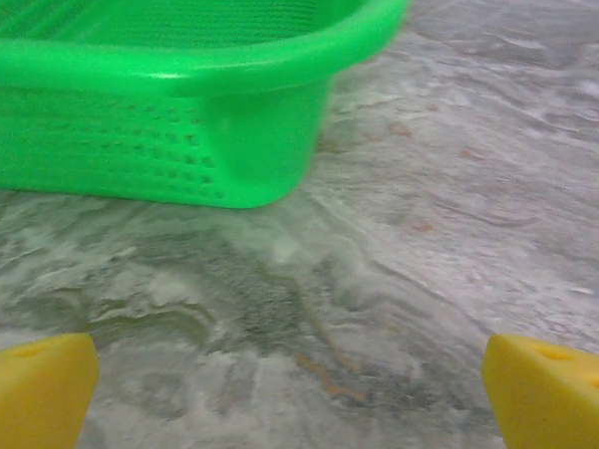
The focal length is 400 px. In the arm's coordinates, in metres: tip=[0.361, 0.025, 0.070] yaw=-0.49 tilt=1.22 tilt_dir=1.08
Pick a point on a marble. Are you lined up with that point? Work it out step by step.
Marble: at (325, 317)
Where the gripper would land, going straight down: (292, 423)
Error right in the picture ~ 0.015 m
Error up in the picture ~ 0.038 m
Picture right, in the arm's axes = (cos(yaw), sin(yaw)) = (cos(-0.49), sin(-0.49)) = (0.882, -0.471)
Picture up, in the arm's axes = (-sin(yaw), cos(yaw)) = (0.471, 0.882)
Move = error right * picture right + error up * picture up = 0.015 * (0.882, -0.471) + 0.038 * (0.471, 0.882) = (0.031, 0.026) m
Goal = tip + move = (0.361, 0.025) + (0.031, 0.026) = (0.392, 0.051) m
Distance to move = sqrt(0.031**2 + 0.026**2) = 0.040 m
Lined up (within 0.02 m)? 0.040 >= 0.02, so no
